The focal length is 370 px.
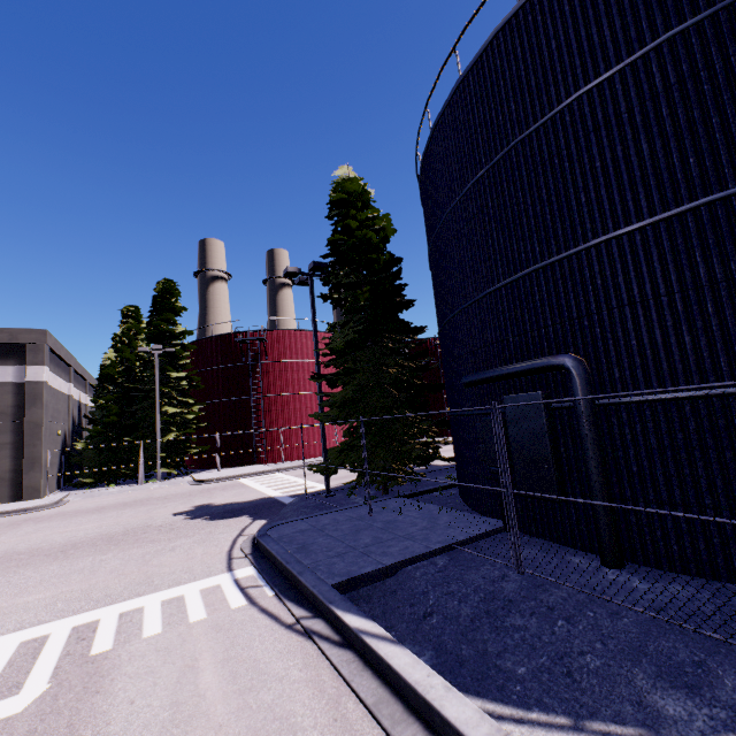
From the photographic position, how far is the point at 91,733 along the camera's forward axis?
417 centimetres

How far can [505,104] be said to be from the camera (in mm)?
8906

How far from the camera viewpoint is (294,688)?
456cm

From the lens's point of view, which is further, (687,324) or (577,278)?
(577,278)

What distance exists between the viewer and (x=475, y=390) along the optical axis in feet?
34.4

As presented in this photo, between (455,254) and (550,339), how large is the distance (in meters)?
4.36

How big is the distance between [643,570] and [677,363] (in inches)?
143

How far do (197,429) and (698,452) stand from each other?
3549 centimetres

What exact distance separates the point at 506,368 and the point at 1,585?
44.2ft

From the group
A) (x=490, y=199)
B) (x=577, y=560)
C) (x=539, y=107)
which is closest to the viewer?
(x=577, y=560)

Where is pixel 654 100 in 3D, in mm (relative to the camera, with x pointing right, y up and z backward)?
(5108, 4760, -6551)

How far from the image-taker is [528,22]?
838 cm

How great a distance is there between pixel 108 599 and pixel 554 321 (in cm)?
1111

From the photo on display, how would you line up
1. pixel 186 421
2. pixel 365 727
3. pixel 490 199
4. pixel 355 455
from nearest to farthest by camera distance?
pixel 365 727
pixel 490 199
pixel 355 455
pixel 186 421

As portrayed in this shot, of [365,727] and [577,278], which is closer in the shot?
[365,727]

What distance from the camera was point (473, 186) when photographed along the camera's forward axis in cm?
1002

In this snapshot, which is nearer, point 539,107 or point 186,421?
point 539,107

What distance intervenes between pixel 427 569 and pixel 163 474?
3214cm

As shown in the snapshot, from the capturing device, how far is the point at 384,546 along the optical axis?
27.7 ft

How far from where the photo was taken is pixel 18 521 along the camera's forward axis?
17547 millimetres

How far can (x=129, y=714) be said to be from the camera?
439 centimetres

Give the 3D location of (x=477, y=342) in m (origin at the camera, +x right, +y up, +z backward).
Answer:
(3.05, 0.72, -10.23)

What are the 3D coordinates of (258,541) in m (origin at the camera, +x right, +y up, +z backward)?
(-2.99, -4.71, -10.01)
